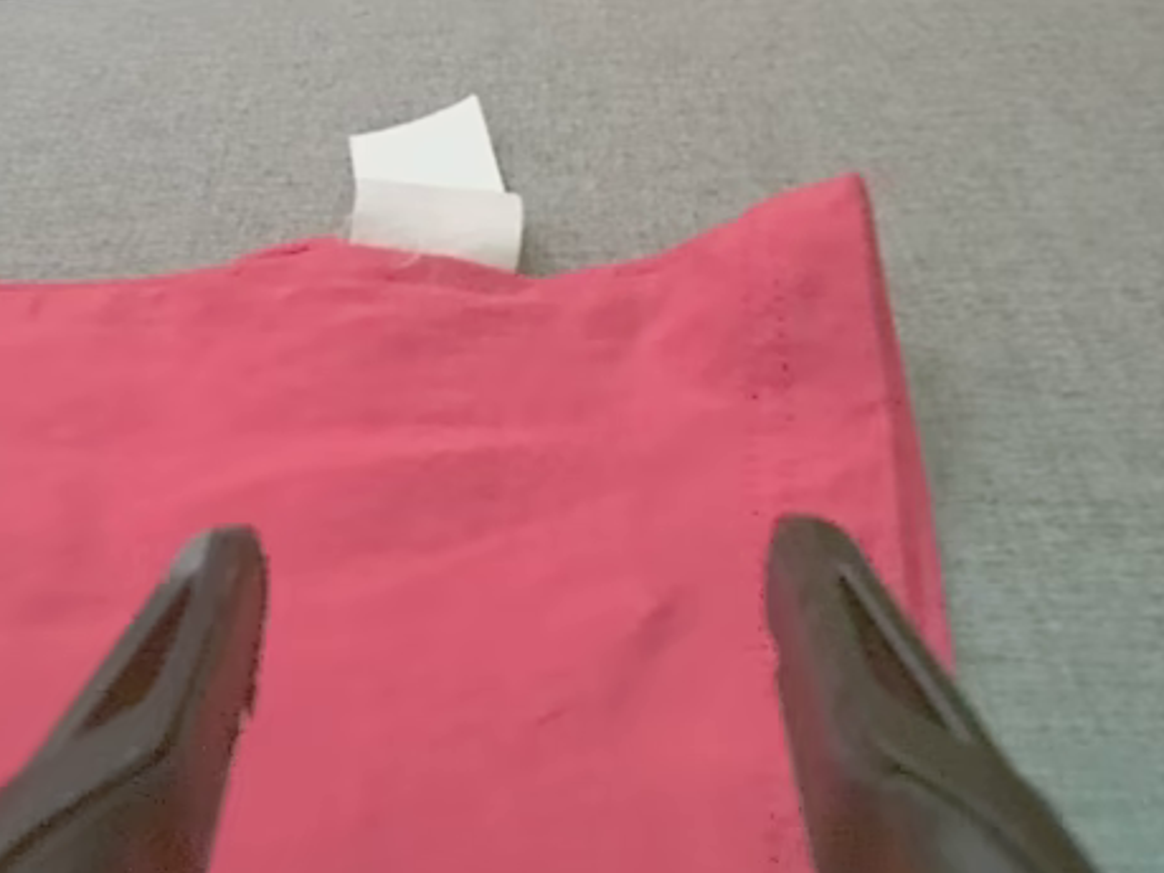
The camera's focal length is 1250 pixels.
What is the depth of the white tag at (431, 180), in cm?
21.7
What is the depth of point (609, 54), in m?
0.25
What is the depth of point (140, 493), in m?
0.17
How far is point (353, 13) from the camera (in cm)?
28.1
